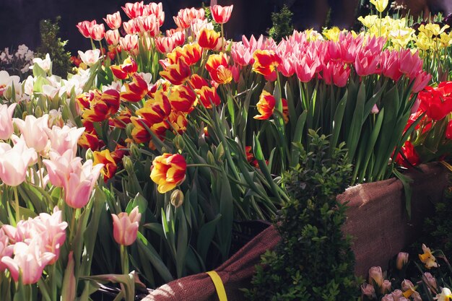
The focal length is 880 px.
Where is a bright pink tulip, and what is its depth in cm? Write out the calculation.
Location: (81, 184)
Opposite edges: (70, 206), (92, 161)
Size in pixels = √((92 - 70)² + (206 - 161)²) = 50 px
Actual size ≈ 7.1 cm
Distance = focal length · actual size / size in pixels = 880 · 7.1 / 50 = 125.0 cm
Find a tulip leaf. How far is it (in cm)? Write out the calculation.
Location: (154, 258)
Opposite edges: (137, 234), (170, 281)
Size in pixels = √((170 - 137)² + (281 - 234)²) = 57 px
Actual size ≈ 9.2 cm
Distance = focal length · actual size / size in pixels = 880 · 9.2 / 57 = 142.0 cm
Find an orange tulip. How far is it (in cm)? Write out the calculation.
Location: (168, 171)
Opposite edges: (157, 190), (178, 154)
Size in pixels = √((178 - 157)² + (190 - 154)²) = 42 px
Actual size ≈ 6.8 cm
Distance = focal length · actual size / size in pixels = 880 · 6.8 / 42 = 142.5 cm
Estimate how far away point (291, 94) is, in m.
1.857
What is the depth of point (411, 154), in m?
1.991
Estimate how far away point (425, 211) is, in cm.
204.4
